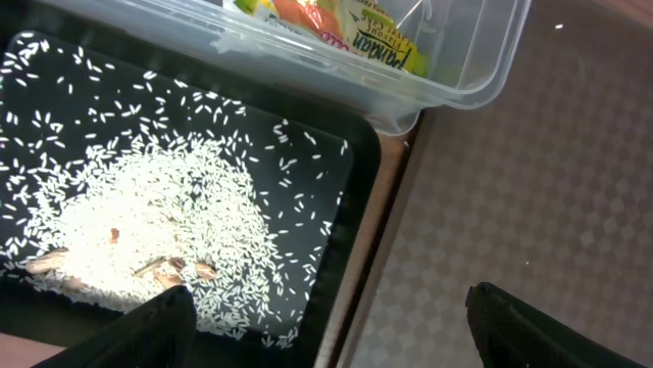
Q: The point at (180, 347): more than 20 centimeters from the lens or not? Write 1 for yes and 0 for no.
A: 0
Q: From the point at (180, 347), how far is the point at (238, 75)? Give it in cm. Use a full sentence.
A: The actual distance between the point at (180, 347) and the point at (238, 75) is close to 17.9 centimeters.
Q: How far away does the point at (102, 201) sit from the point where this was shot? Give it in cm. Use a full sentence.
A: Seen from the camera, the point at (102, 201) lies at a depth of 22.8 centimeters.
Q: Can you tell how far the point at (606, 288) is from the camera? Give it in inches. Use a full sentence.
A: The distance from the camera to the point at (606, 288) is 11.1 inches.
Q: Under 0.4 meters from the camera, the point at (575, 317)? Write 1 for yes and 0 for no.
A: 1
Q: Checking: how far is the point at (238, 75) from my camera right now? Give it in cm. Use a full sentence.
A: The point at (238, 75) has a depth from the camera of 22.4 centimeters.
